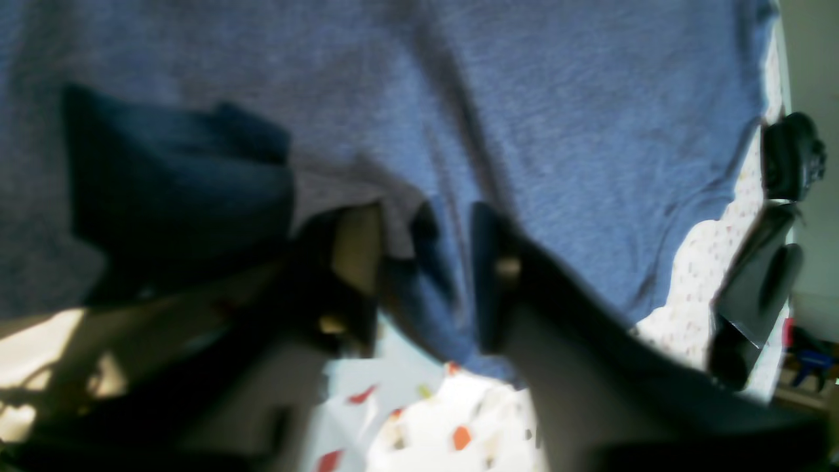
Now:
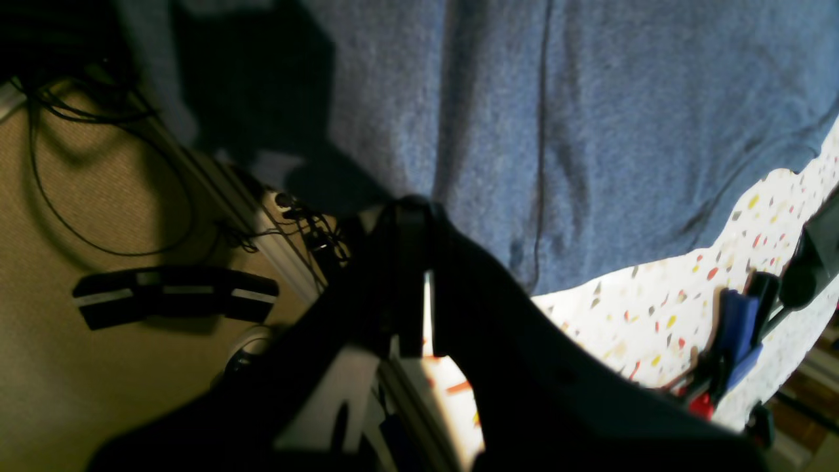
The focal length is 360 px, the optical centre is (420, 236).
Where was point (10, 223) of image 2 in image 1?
out of view
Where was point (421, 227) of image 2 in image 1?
moved
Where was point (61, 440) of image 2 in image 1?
out of view
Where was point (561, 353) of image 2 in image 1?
on the gripper
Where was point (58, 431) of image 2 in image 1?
out of view
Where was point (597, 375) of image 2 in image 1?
on the gripper
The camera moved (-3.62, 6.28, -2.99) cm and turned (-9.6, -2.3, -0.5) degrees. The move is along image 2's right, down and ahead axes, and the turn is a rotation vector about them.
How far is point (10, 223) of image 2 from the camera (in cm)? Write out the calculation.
In image 1: out of view, so can't triangulate
Estimated depth: about 61.7 cm
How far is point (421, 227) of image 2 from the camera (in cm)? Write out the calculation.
In image 1: it moved, so can't triangulate
Estimated depth: about 9.6 cm
